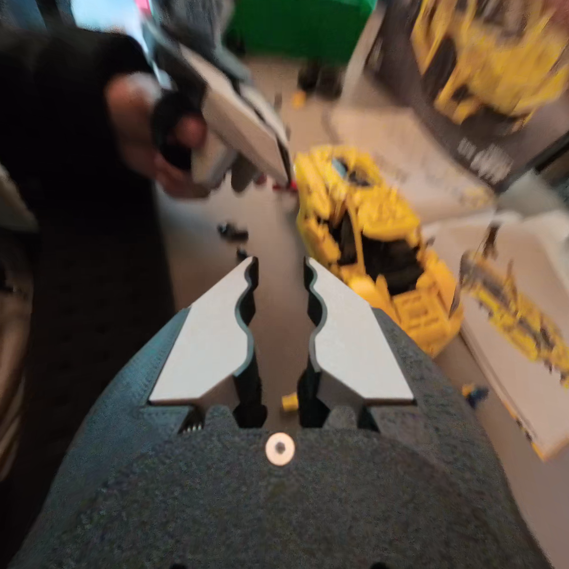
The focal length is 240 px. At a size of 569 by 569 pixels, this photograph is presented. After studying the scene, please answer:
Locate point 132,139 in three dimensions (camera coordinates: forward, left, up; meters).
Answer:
(0.201, 0.128, 0.122)

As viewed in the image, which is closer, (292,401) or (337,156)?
(292,401)

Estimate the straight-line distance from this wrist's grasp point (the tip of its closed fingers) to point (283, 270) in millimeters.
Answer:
114

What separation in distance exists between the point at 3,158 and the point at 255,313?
256 mm

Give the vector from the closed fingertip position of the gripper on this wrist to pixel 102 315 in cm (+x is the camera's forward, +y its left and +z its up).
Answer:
(3.8, 14.5, -4.0)

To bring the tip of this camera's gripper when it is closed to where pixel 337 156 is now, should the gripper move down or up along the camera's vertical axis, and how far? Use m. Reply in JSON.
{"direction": "up", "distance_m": 0.143}

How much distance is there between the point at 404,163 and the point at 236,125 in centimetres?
36.4

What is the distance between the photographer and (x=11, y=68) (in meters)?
0.177

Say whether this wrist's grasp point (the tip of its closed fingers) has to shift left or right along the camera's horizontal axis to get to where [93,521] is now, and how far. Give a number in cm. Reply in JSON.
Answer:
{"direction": "left", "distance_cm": 3.2}

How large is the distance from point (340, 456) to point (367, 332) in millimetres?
43

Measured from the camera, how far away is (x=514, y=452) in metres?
0.224

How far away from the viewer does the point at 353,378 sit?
6.8cm

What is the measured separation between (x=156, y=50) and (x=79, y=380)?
0.215m

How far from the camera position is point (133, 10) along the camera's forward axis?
1.460 ft

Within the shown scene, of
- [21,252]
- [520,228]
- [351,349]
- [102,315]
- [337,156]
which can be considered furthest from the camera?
[520,228]

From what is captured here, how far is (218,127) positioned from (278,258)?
0.153m

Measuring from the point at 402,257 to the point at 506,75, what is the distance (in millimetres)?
354

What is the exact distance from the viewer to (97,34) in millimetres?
183

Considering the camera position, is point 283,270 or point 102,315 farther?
point 283,270

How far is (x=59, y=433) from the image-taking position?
15.3 cm

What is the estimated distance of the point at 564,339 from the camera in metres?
0.296

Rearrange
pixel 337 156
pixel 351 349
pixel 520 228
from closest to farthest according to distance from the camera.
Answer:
pixel 351 349 < pixel 337 156 < pixel 520 228

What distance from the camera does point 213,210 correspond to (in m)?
0.284

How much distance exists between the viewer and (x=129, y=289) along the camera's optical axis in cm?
20.4

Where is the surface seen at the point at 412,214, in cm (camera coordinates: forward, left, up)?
(24.6, -13.2, 7.2)

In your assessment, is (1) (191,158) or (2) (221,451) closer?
(2) (221,451)

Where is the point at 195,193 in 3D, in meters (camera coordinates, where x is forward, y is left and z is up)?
(0.222, 0.083, 0.084)
